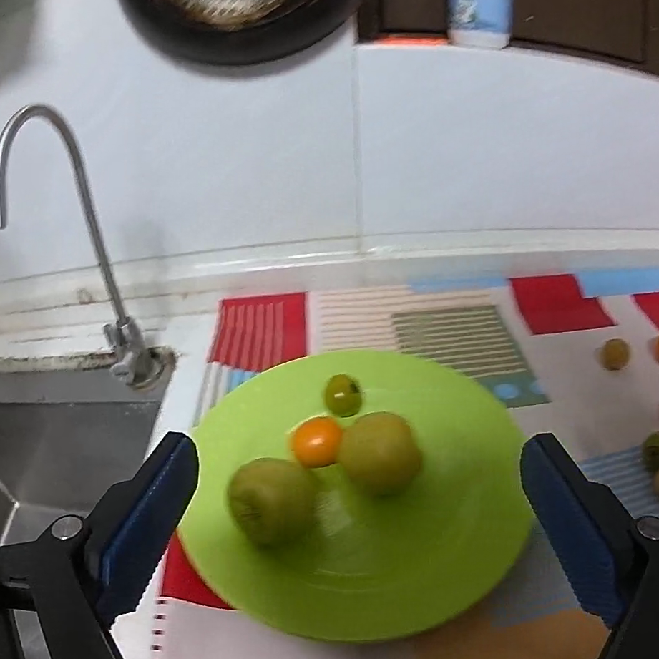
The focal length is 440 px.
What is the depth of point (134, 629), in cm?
16.7
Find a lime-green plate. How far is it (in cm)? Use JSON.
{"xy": [398, 565], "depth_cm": 21.3}
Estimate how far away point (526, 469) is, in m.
0.10
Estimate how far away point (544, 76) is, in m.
0.35
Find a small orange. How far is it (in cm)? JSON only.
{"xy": [314, 443], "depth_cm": 26.1}
